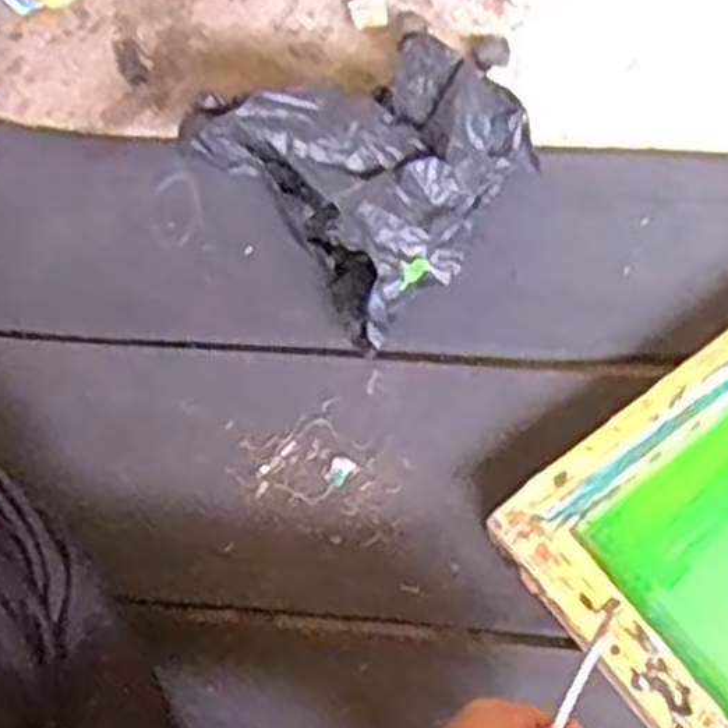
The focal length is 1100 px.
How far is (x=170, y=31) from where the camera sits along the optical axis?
2.895ft

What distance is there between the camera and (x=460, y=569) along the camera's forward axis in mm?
675

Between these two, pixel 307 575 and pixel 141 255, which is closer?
pixel 307 575

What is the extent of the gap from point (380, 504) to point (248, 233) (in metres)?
0.219

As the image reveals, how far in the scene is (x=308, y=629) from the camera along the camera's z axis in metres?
0.667

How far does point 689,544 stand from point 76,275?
450mm

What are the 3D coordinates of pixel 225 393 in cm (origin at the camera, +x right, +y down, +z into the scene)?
(-9.0, 2.0, 72.9)

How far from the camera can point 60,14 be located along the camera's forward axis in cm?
87.5

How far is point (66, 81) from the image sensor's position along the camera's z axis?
0.867 meters

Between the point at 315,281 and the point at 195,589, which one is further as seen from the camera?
the point at 315,281

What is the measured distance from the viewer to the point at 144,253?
0.778 m

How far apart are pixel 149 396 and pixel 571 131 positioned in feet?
1.202

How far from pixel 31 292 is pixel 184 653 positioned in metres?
0.278

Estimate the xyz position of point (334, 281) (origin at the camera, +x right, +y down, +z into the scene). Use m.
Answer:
(-0.020, -0.056, 0.742)

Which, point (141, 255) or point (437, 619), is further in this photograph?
point (141, 255)

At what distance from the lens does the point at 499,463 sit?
696 millimetres

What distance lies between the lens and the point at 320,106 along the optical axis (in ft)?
2.277

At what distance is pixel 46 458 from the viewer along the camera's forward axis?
0.714m

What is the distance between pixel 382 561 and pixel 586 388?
17.1 centimetres

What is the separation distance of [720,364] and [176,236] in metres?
0.381

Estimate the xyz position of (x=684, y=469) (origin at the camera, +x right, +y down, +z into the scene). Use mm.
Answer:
(198, 65, 668)
